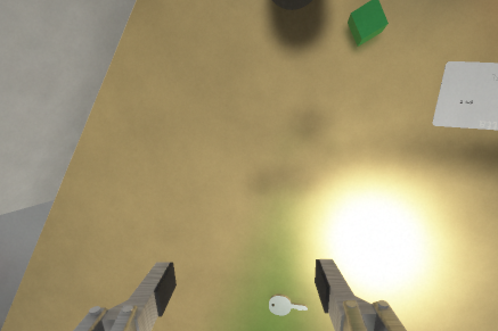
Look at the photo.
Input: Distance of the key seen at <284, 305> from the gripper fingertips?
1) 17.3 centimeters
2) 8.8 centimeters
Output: 1
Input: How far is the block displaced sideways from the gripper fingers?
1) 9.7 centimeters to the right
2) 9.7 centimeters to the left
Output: 1
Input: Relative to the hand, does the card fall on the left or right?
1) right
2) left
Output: 1
